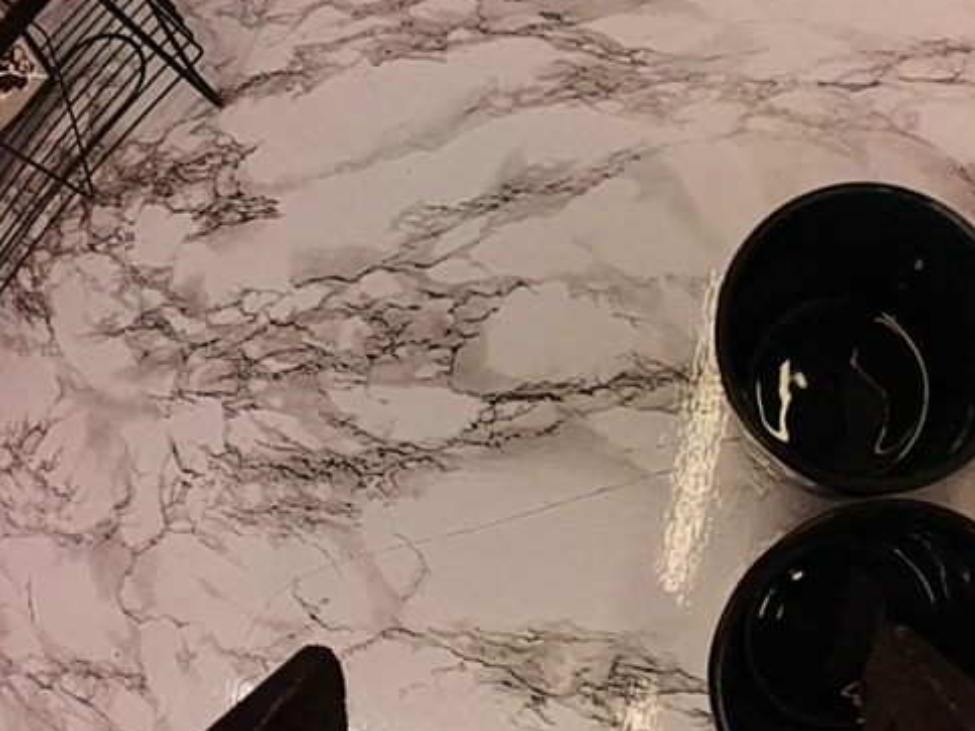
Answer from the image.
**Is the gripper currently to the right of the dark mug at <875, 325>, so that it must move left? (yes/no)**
no

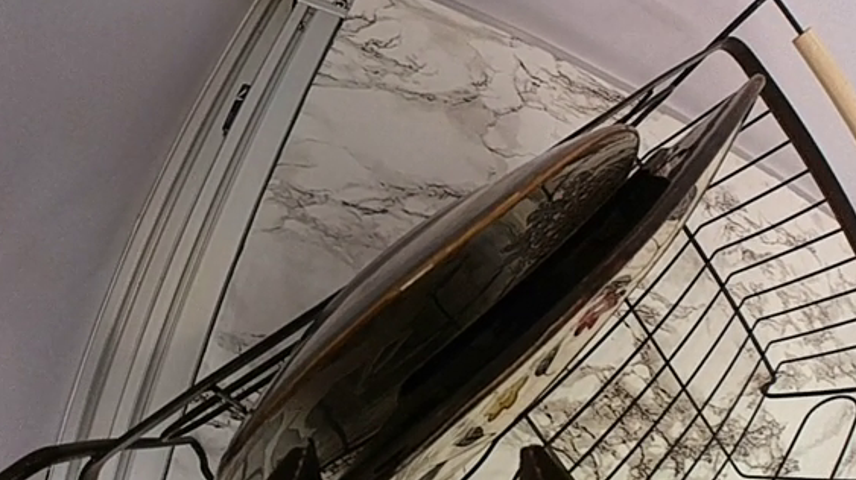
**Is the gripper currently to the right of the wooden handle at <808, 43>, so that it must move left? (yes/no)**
no

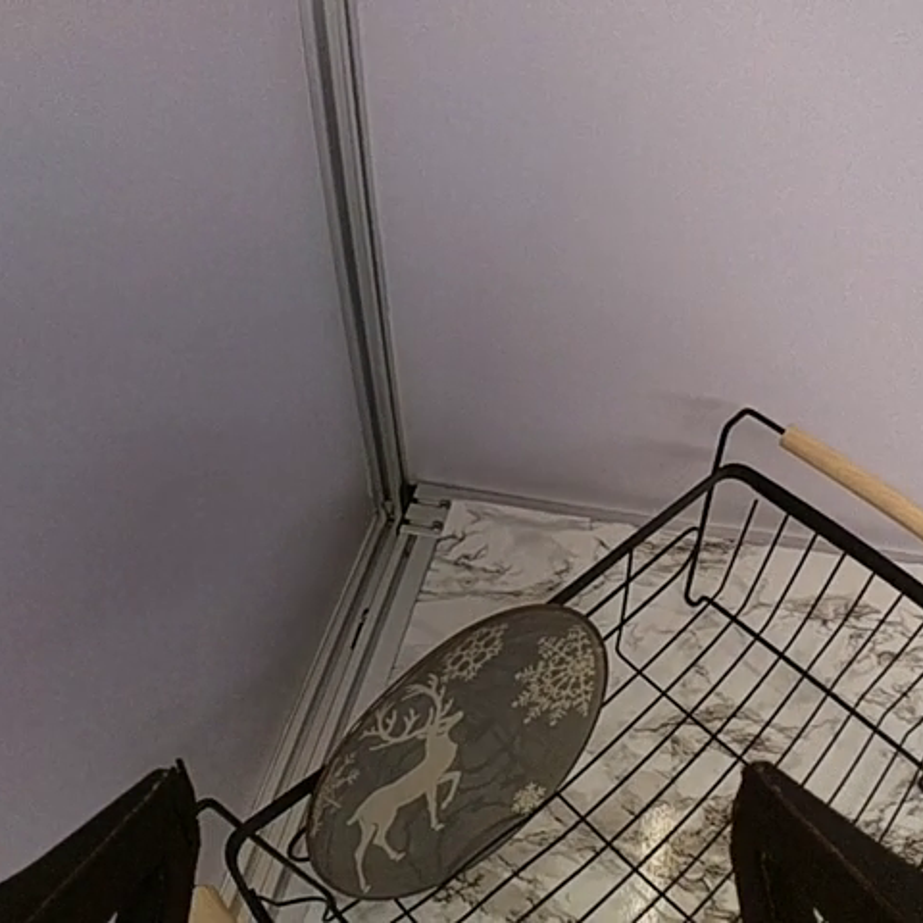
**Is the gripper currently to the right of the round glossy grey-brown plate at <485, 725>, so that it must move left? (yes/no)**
no

